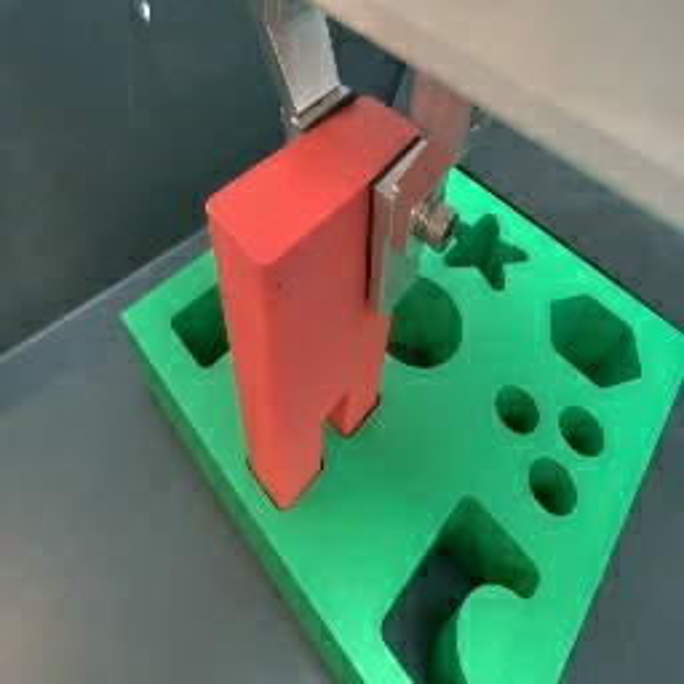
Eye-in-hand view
Prompt: does the camera sit more than 69 millimetres from point (538, 607)
Yes or no?
Response: Yes

Prompt: How far is point (175, 311) from where the picture was taken?
Response: It's roughly 221 millimetres from the lens.

Prompt: At what distance from the camera does point (273, 482) appear?
Response: Roughly 164 millimetres.

Prompt: Is point (645, 321) or is point (239, 22) the farther one from the camera?
Response: point (239, 22)

Prompt: distance camera point (89, 166)
Response: It's about 257 millimetres away.

Prompt: What's the z-distance of point (626, 161) from the camera?
Response: I'd estimate 64 millimetres.

